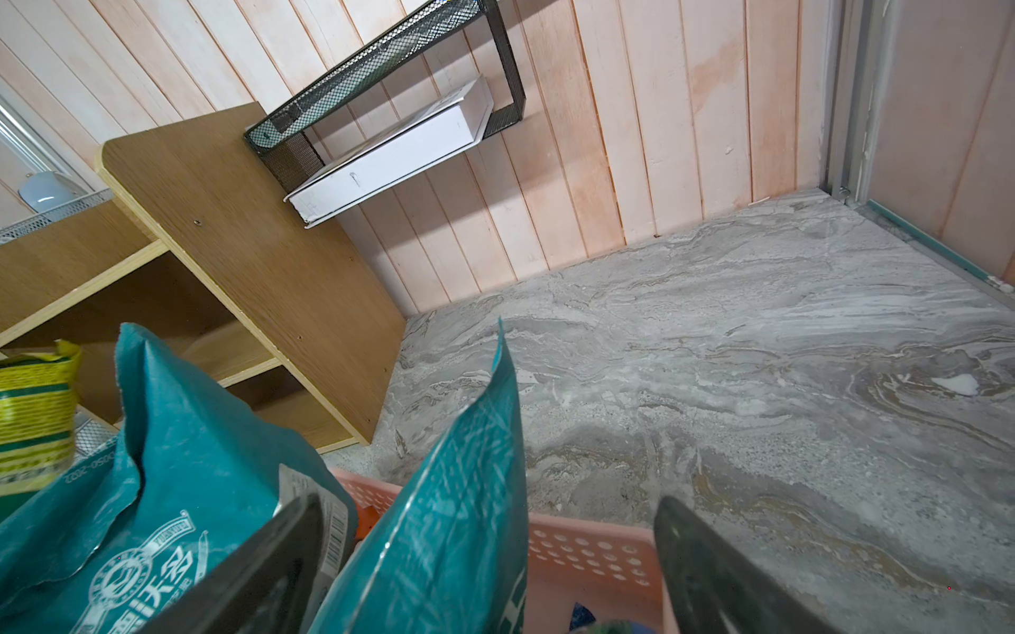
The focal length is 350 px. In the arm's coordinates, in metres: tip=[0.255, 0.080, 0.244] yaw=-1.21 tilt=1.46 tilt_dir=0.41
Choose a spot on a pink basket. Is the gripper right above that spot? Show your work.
Pink basket: at (593, 548)
Spot straight below the gripper: below the picture
Gap right in the picture ~ -0.006 m
Gap up in the picture ~ 0.066 m
Picture right, in the arm's axes = (cos(yaw), sin(yaw)) = (cos(-1.21), sin(-1.21)) = (0.353, -0.936)
Picture up, in the arm's axes = (-sin(yaw), cos(yaw)) = (0.936, 0.353)
Move = gap right * picture right + gap up * picture up = -0.006 * (0.353, -0.936) + 0.066 * (0.936, 0.353) = (0.060, 0.029) m
Target = tip + move = (0.255, 0.080) + (0.060, 0.029) = (0.315, 0.109) m
Length of the move = sqrt(0.060**2 + 0.029**2) = 0.067 m
Lined up (within 0.02 m)? 0.067 >= 0.02, so no
